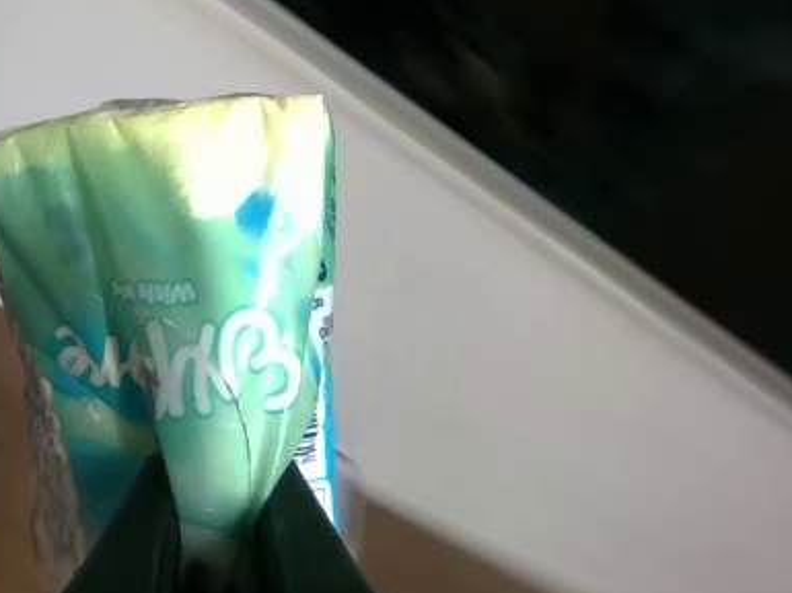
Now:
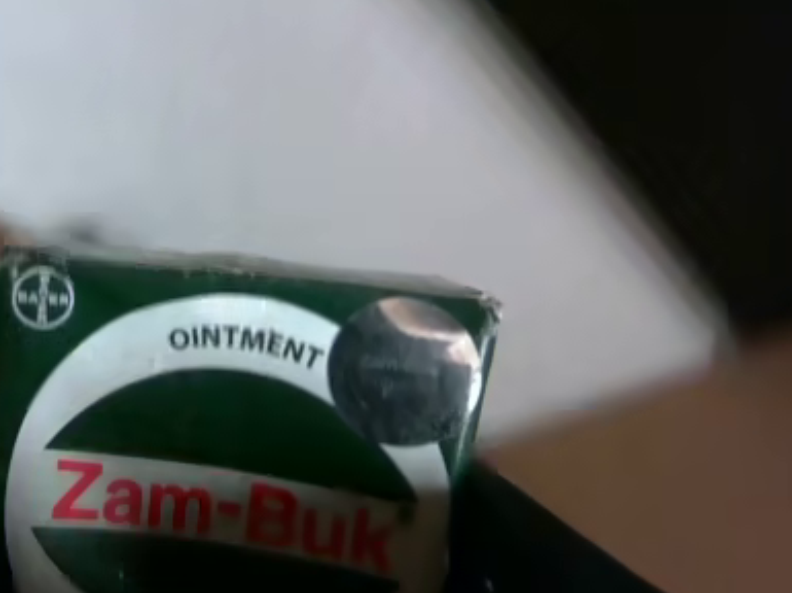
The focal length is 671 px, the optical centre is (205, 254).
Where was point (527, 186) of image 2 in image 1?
[655, 349]
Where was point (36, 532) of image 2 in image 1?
moved
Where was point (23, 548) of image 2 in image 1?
moved
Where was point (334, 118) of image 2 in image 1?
[455, 299]
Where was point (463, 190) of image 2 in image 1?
[591, 356]
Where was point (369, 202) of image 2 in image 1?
[502, 371]
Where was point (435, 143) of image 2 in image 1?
[551, 315]
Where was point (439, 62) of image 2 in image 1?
[537, 249]
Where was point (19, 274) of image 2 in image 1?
moved
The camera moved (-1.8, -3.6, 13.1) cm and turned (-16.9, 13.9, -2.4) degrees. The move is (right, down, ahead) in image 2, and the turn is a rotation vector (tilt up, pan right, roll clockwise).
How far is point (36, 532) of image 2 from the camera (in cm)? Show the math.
Match in image 1: it moved, so can't triangulate
Depth by eye ≈ 8.0 cm
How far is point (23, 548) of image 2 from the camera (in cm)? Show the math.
Match in image 1: it moved, so can't triangulate
Depth by eye ≈ 8.1 cm
